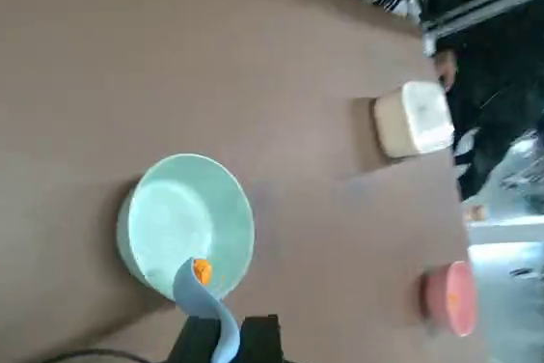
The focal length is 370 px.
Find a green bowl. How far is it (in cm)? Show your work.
Position in the image: (187, 210)
Opposite edges: (155, 288), (225, 168)
Apparent span = sqrt((225 - 155)^2 + (288 - 168)^2) = 139 px
Actual span: about 11.7 cm
Depth = focal length * actual span / apparent span = 370 * 11.7 / 139 = 31.1 cm
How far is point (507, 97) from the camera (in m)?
1.33
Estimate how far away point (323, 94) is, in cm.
53.8
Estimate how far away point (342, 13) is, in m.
0.61
